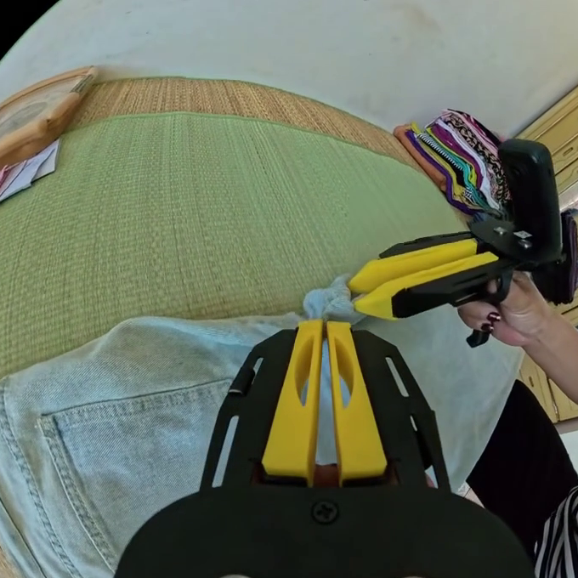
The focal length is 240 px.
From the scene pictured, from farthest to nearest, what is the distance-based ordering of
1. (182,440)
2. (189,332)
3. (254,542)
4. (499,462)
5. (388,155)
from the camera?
1. (388,155)
2. (499,462)
3. (189,332)
4. (182,440)
5. (254,542)

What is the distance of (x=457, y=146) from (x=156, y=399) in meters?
1.093

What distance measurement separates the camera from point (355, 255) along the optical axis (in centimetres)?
35.8

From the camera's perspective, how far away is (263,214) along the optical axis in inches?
13.03

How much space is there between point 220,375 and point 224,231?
181 mm

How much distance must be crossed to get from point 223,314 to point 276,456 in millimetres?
192

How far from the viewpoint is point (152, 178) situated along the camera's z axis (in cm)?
29.7

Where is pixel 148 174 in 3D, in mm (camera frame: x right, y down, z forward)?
(-203, -168, 298)

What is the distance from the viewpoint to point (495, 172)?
0.603 m

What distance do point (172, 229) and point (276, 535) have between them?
29.7 centimetres

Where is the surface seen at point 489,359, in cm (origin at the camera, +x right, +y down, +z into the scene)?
(39.7, 12.5, 35.1)

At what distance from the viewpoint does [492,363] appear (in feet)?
1.144

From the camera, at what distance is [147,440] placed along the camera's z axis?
13.5 centimetres

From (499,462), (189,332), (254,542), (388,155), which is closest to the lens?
(254,542)

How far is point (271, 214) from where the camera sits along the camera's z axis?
0.337 metres

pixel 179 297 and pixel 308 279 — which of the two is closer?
pixel 179 297

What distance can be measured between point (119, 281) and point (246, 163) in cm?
27.3

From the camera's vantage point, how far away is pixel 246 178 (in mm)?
359

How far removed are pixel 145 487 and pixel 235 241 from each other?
0.264 m

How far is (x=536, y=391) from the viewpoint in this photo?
947mm

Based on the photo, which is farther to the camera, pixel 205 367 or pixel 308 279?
pixel 308 279

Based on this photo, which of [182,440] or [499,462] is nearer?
[182,440]

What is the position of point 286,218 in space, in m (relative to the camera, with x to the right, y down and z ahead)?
(-0.006, -0.103, 0.343)
